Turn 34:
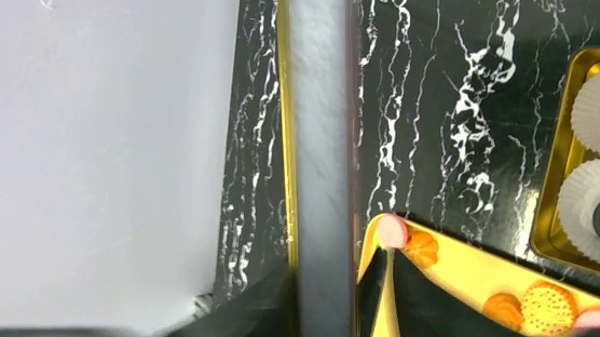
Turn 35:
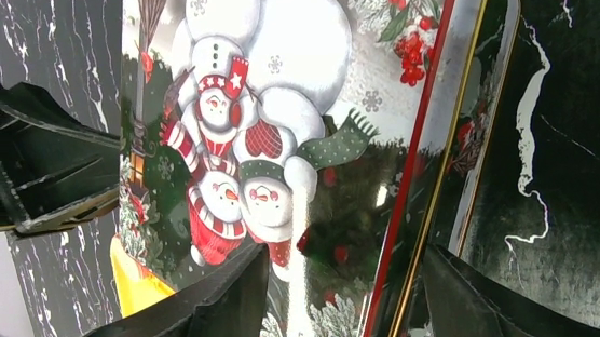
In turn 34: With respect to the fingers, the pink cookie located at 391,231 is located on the right.
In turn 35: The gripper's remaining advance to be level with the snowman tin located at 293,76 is 4.1 cm.
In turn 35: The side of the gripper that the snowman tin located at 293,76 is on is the left.
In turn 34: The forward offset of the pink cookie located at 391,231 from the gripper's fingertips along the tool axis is 21.1 cm.
